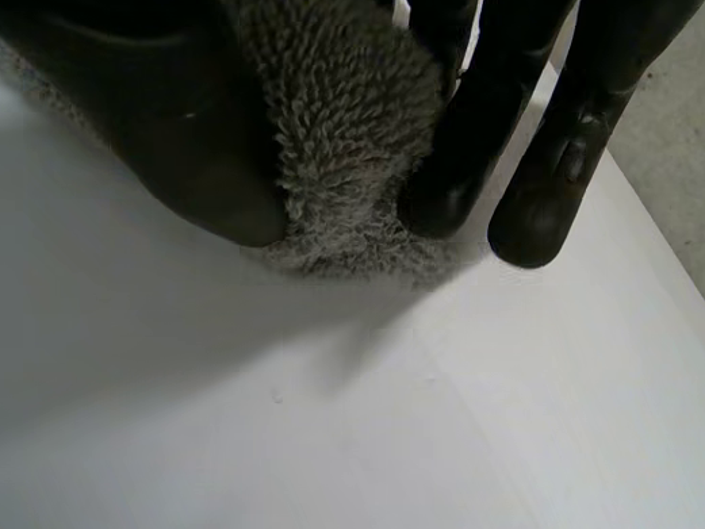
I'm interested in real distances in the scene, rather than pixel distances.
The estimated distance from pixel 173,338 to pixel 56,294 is 1 inch.
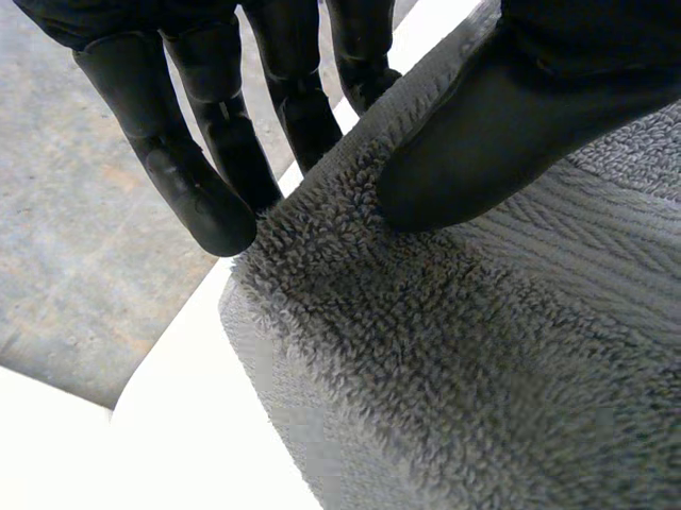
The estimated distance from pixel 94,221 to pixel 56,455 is 10 inches.
